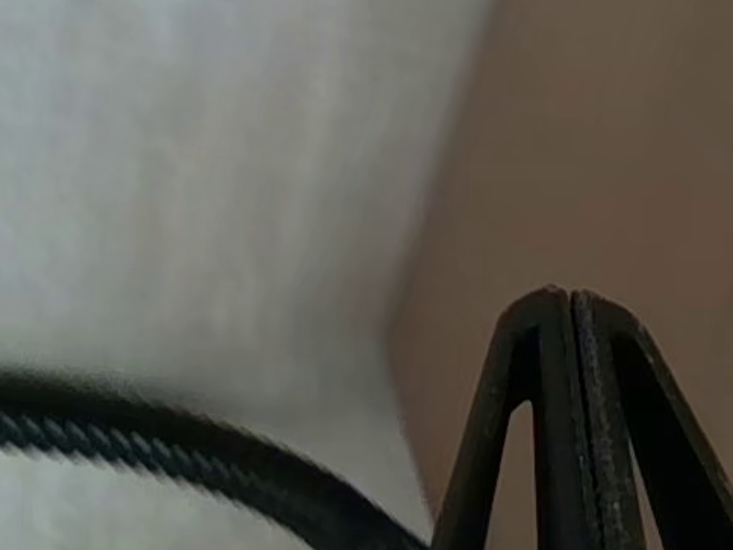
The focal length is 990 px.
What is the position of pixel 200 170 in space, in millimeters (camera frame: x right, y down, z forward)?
(-43, -27, 270)

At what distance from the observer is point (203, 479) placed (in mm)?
309

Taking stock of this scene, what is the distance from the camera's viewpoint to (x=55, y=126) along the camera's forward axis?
25.4 cm

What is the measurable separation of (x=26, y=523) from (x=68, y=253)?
10.4 centimetres

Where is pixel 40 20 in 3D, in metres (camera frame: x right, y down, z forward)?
(-0.073, -0.057, 0.240)

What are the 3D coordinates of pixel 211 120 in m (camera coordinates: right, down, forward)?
(-0.039, -0.039, 0.263)

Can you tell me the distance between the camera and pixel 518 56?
25.4 cm

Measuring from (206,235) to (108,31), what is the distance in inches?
2.41

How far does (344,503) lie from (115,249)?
112 mm

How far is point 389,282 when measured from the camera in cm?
30.7

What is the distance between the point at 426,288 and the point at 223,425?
0.260 feet

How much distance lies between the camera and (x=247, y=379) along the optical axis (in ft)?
1.027

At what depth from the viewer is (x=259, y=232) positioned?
285mm

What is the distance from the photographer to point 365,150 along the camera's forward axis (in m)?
0.278

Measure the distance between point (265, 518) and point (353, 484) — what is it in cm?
4.1

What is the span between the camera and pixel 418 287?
11.87 inches

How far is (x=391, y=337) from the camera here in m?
0.318
